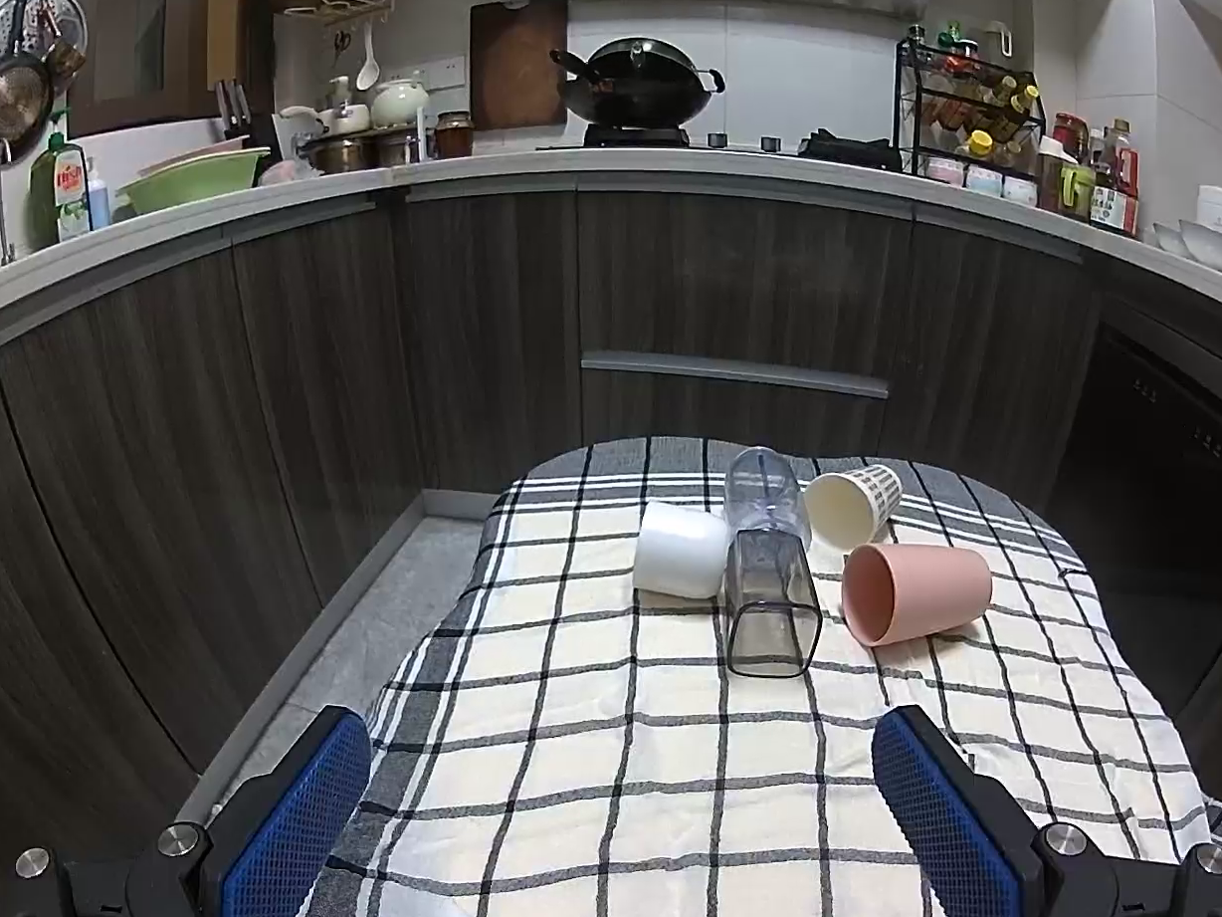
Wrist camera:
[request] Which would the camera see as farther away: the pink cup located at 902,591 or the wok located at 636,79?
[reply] the wok
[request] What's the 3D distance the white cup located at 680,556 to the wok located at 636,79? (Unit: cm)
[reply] 102.9 centimetres
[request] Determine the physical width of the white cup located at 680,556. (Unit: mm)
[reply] 64 millimetres
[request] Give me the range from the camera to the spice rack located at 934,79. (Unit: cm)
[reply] 95.5 centimetres
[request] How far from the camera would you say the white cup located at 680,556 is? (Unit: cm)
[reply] 43.6 centimetres
